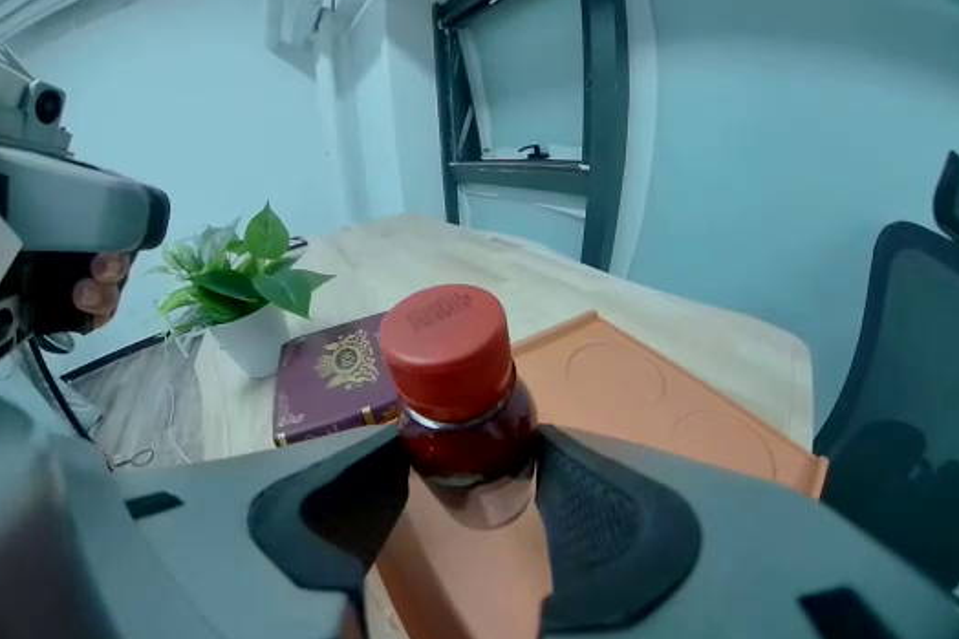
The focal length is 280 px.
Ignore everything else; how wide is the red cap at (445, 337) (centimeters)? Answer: 3.4cm
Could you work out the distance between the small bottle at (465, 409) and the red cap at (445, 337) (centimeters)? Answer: 2.2cm
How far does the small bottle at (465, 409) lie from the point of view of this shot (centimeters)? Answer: 7.4cm
